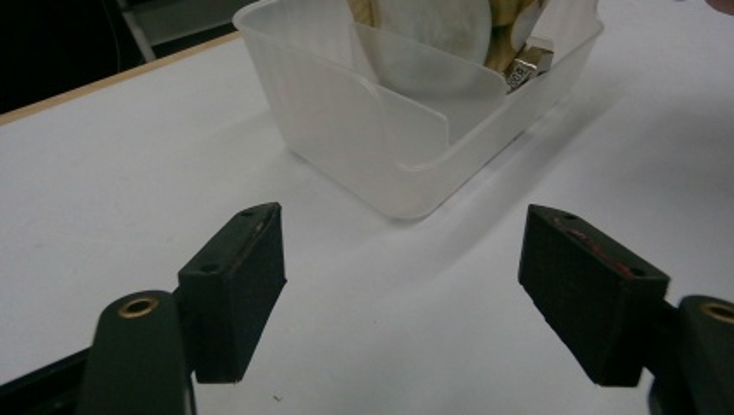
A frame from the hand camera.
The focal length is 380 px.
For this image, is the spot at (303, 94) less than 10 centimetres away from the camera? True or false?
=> False.
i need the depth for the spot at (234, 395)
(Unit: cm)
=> I'd estimate 16.2 centimetres.
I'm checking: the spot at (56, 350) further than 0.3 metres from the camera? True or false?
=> False.
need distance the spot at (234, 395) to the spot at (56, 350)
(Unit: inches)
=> Approximately 3.8 inches.
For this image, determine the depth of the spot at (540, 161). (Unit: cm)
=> It's roughly 25.2 centimetres from the lens.
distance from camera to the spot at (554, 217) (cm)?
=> It's about 9.2 centimetres away.
